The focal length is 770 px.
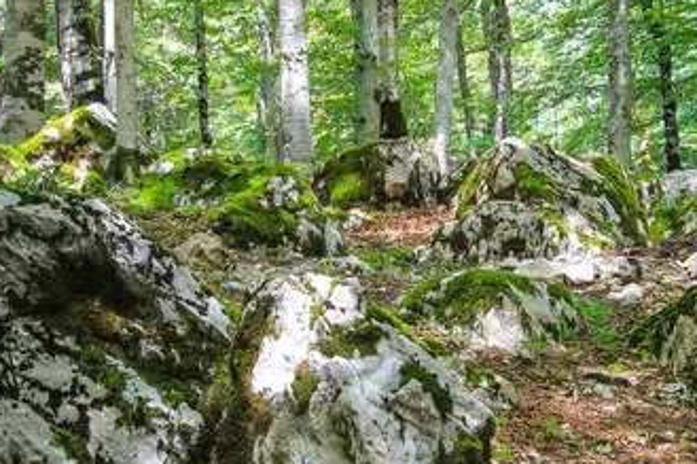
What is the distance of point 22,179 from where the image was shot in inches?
373

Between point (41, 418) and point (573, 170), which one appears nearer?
point (41, 418)

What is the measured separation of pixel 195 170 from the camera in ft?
35.7

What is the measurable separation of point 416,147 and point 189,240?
5743 mm

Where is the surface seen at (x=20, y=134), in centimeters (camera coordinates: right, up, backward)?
(-411, 125, -997)

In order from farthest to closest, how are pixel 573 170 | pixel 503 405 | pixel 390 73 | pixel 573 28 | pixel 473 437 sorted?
1. pixel 573 28
2. pixel 390 73
3. pixel 573 170
4. pixel 503 405
5. pixel 473 437

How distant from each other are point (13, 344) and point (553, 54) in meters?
18.2

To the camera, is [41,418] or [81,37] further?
[81,37]

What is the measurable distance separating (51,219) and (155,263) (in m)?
0.62

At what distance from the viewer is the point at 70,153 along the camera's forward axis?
11.8 meters

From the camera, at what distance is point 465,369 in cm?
530

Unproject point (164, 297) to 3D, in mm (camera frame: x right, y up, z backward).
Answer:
(-1022, -358, -4462)

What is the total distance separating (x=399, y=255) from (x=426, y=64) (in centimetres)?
1452

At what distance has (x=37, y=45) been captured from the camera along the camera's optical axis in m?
8.94

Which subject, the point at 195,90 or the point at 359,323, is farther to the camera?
the point at 195,90

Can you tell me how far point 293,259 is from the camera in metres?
8.20

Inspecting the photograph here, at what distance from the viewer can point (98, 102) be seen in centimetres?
1398

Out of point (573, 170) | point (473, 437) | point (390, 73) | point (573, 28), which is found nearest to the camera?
point (473, 437)

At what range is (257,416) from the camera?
387cm

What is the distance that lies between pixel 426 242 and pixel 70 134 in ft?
19.7

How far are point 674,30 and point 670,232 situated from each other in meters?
8.85

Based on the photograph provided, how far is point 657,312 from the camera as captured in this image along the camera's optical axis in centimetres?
624

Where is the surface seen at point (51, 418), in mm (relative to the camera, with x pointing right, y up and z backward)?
(-1354, -846, -3753)
